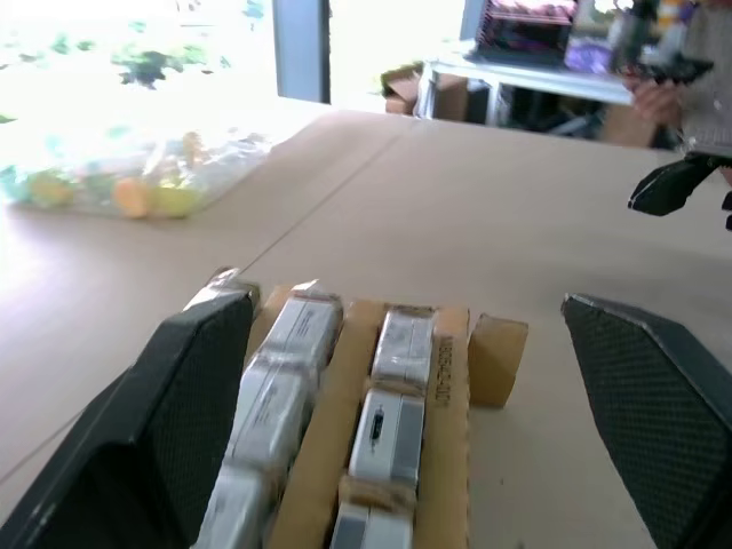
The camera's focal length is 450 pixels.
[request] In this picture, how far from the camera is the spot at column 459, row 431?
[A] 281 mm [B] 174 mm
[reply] [B]
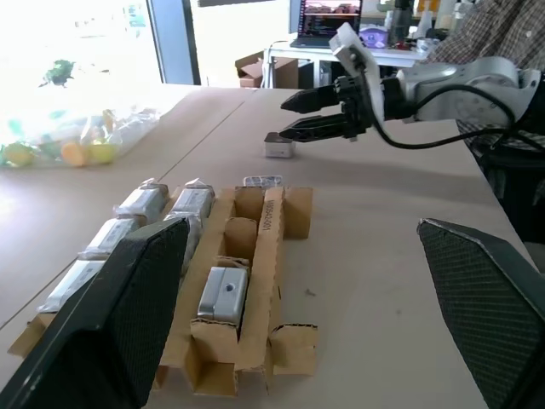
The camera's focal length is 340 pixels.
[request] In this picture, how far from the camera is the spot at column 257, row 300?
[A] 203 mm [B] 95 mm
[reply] [A]
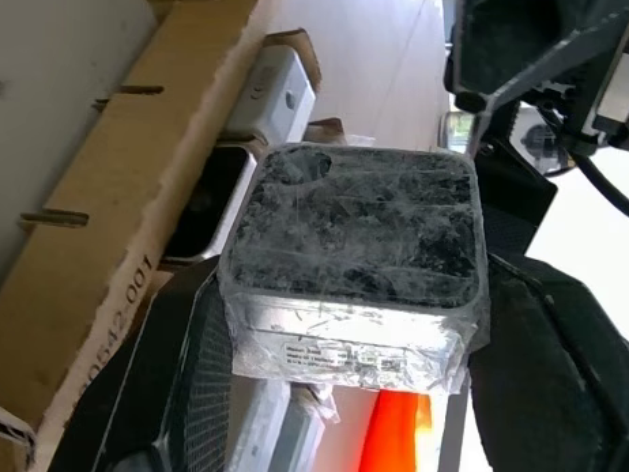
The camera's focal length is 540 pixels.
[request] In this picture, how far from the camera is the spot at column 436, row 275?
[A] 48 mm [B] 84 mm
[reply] [B]
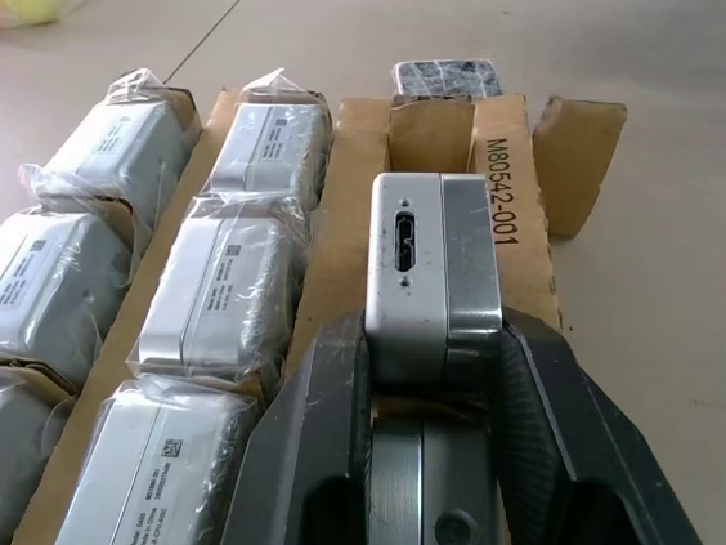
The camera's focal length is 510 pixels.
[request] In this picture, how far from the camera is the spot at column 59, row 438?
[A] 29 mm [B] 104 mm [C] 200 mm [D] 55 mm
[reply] [B]
